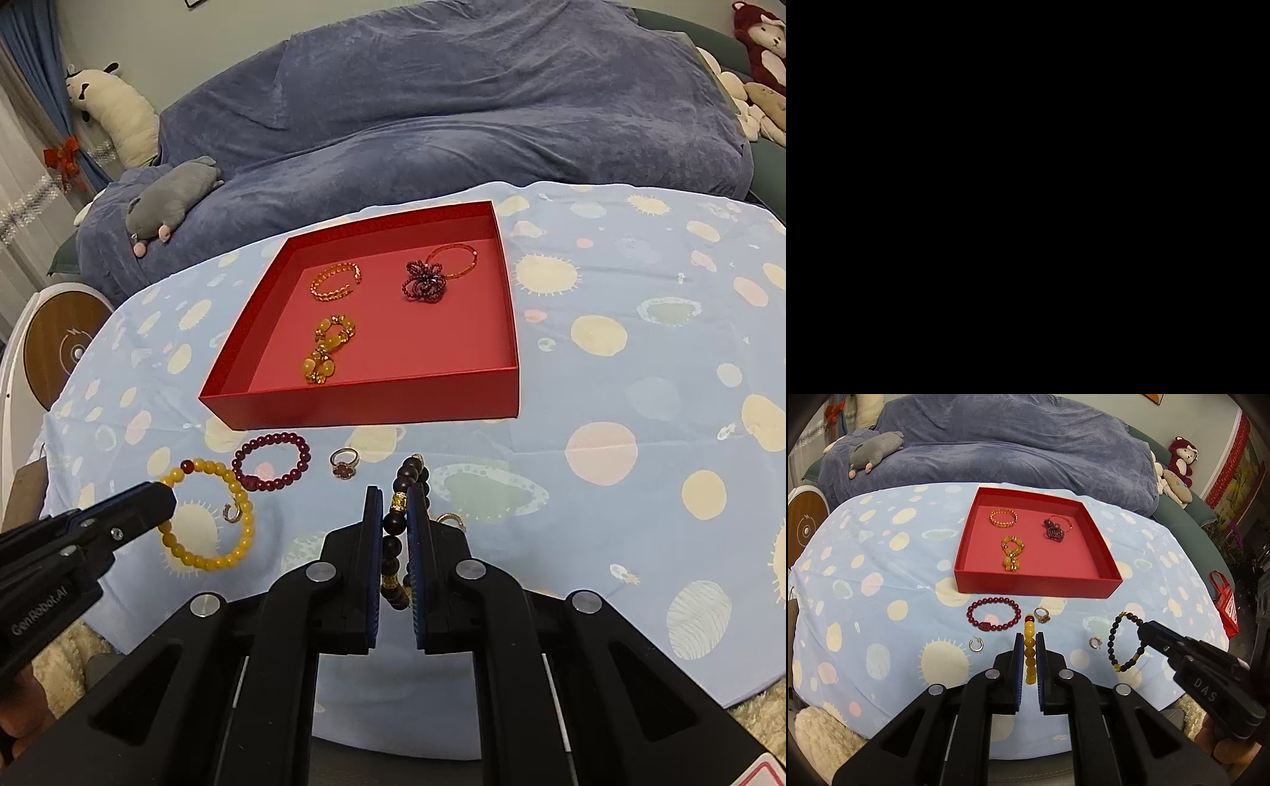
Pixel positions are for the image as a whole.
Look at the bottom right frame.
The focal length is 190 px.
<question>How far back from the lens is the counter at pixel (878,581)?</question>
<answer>Close to 224 millimeters.</answer>
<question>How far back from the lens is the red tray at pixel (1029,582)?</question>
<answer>Close to 240 millimeters.</answer>
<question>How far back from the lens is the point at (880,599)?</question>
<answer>Close to 209 millimeters.</answer>
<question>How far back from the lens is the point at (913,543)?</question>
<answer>Close to 281 millimeters.</answer>
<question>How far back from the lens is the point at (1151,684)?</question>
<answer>Close to 217 millimeters.</answer>
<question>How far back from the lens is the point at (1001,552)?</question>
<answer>Close to 306 millimeters.</answer>
